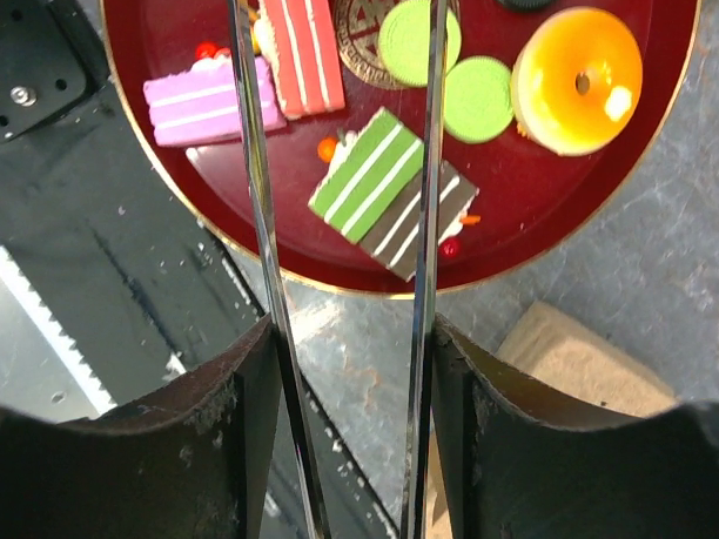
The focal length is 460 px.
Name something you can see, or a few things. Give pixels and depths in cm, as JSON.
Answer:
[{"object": "green-striped cake slice", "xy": [378, 184], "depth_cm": 24.2}]

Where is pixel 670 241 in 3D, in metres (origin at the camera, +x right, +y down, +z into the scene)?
(0.192, -0.017, 0.281)

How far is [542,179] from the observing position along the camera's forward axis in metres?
0.269

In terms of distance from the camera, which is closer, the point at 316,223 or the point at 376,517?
the point at 316,223

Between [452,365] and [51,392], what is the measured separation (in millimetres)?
300

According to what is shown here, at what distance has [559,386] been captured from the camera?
247 mm

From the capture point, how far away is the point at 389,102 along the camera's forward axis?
0.260m

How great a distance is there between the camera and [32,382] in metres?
0.296

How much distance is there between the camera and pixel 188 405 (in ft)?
0.255

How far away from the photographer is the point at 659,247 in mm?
282

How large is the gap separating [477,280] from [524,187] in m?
0.064

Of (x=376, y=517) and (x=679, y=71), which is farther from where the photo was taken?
(x=376, y=517)

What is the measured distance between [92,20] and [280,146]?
0.125 metres

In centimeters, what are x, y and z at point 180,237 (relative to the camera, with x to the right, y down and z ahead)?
(-10.9, -1.9, 27.9)

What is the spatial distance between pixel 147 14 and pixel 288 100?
0.320 ft

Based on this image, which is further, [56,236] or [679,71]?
[56,236]

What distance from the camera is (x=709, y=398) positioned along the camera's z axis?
0.995ft

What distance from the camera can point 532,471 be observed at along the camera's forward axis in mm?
61
